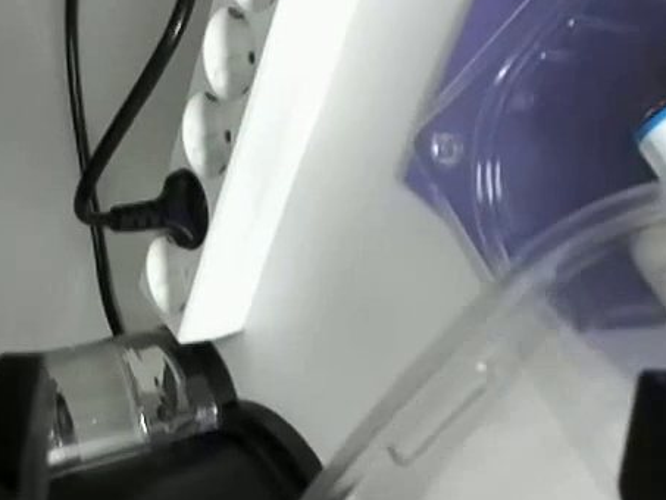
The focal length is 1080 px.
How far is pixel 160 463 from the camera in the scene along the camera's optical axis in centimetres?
53.9

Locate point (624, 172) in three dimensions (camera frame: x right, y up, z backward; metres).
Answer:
(0.094, 0.025, -0.380)

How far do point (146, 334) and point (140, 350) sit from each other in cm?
1.7

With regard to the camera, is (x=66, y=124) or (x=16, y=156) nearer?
(x=66, y=124)

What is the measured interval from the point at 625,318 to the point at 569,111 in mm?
73

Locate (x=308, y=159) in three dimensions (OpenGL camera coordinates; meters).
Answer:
(-0.013, 0.042, -0.507)

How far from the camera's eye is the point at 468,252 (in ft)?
1.44

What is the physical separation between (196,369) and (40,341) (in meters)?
0.25

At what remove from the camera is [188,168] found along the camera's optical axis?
52.4 cm

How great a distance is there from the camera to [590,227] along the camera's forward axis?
0.38 metres

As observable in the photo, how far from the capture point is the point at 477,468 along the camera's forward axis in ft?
1.48

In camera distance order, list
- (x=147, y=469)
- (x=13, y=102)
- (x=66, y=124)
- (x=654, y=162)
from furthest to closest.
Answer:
(x=13, y=102), (x=66, y=124), (x=147, y=469), (x=654, y=162)

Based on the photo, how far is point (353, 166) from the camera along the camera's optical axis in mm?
484

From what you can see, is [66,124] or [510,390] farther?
[66,124]

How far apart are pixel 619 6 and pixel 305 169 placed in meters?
0.18

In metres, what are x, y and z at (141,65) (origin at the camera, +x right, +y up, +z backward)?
(-0.110, 0.107, -0.617)

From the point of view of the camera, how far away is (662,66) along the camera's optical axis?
0.36 meters

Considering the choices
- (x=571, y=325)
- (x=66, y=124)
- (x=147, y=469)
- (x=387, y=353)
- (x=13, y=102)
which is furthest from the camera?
(x=13, y=102)

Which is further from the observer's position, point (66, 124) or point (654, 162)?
point (66, 124)

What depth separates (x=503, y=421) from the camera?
44.0cm

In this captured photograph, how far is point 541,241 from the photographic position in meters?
0.41

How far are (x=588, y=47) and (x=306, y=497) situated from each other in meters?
0.25

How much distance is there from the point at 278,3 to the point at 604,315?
18.2 cm
